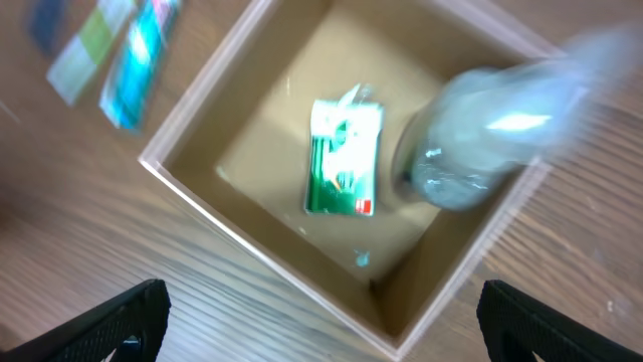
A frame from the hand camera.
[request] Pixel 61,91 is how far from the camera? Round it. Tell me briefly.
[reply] Estimated at 30 cm.
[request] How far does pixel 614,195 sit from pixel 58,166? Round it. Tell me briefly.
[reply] About 48 cm, straight-line.
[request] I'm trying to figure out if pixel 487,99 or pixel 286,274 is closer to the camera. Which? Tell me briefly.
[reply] Pixel 487,99, I think.
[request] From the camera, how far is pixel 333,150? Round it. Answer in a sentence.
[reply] Pixel 333,150 sits about 25 cm away.
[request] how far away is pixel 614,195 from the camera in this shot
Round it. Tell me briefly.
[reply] Roughly 26 cm from the viewpoint.
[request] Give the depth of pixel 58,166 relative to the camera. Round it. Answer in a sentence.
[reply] Its depth is about 30 cm.
